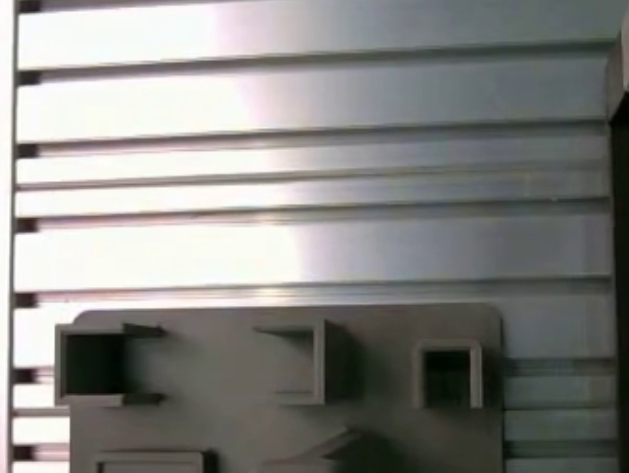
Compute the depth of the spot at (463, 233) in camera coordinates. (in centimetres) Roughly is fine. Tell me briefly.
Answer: 37 centimeters.
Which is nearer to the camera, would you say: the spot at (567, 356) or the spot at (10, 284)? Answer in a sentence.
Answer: The spot at (567, 356) is the nearer one.
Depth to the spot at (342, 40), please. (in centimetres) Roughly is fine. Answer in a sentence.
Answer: It's roughly 40 centimeters from the lens.
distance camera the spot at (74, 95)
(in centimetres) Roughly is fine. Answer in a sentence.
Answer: The depth is 43 centimeters.
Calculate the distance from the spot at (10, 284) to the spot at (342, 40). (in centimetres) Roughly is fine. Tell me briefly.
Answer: Close to 22 centimeters.
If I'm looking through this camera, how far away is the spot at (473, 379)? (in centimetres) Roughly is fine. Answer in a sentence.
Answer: Its depth is about 31 centimeters.
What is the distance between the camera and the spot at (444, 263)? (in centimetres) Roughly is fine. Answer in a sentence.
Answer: Its depth is about 37 centimeters.
